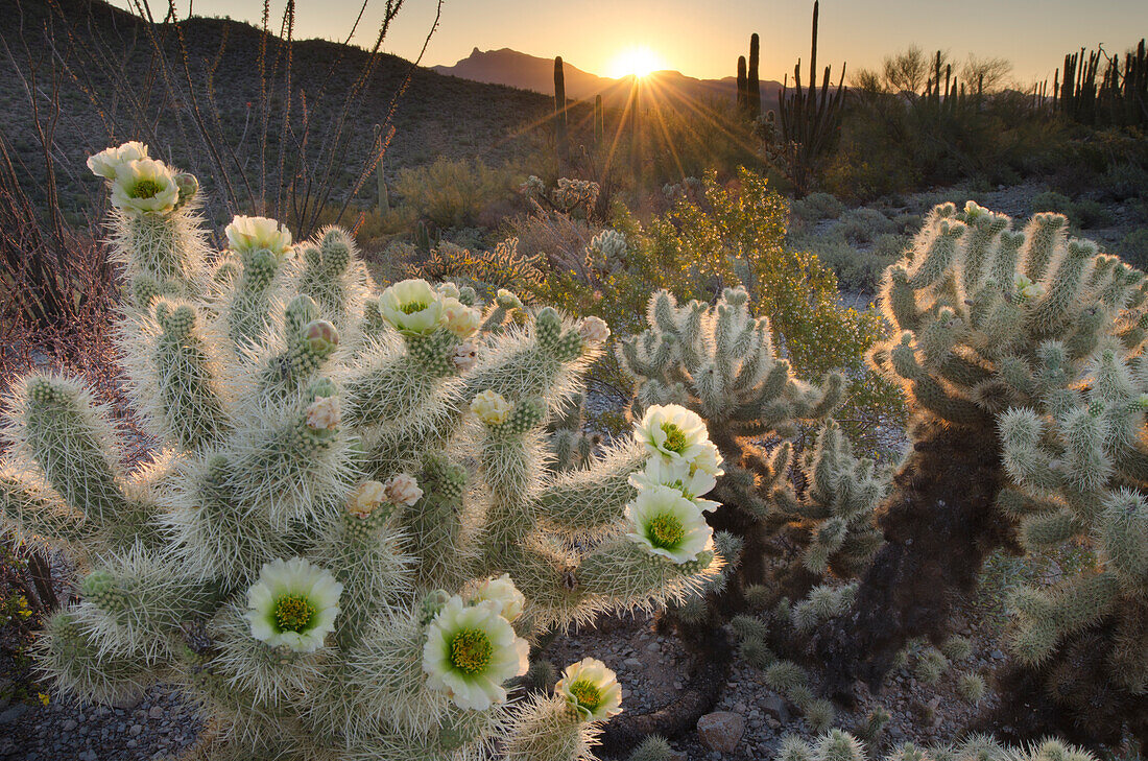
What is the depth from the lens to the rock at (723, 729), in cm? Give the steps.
Opposite edges: (697, 729), (744, 729)
Actual span across the view ≈ 18.2 cm
Apparent span = 744 − 697 = 47 px
Focal length ≈ 670 px
Distance = focal length × actual span / apparent span = 670 × 18.2 / 47 = 259.4 cm
